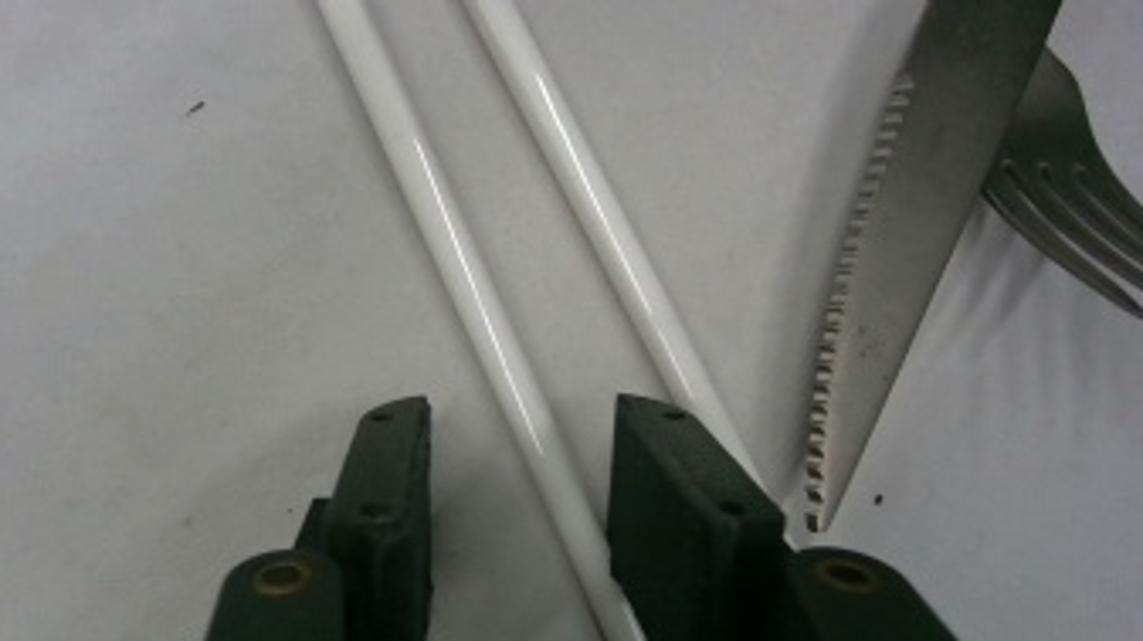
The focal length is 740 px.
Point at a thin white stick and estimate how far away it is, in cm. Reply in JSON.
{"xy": [425, 178], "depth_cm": 12.0}
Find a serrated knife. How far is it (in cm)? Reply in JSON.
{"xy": [975, 45], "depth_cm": 11.6}
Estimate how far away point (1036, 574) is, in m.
0.111
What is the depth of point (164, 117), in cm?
12.1
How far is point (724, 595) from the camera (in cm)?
6.9
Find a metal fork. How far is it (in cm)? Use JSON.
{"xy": [1056, 191], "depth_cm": 11.6}
